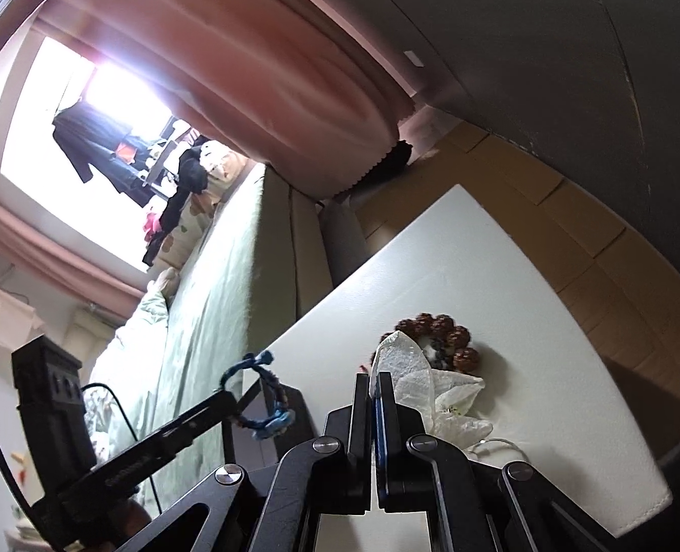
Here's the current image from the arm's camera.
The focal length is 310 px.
1. Is distance camera to point (243, 518) smaller than 10 centimetres?
Yes
2. More than 42 centimetres between the camera and point (596, 246)?
Yes
3. At what distance from the camera does point (150, 127) appear?
About 213.8 centimetres
4. Report the depth value at point (502, 474).
About 5.9 centimetres
5. What's the z-distance of point (544, 327) from the camera?
About 18.7 centimetres
6. How far off is point (205, 280) from whoever took this picture?
About 110.3 centimetres
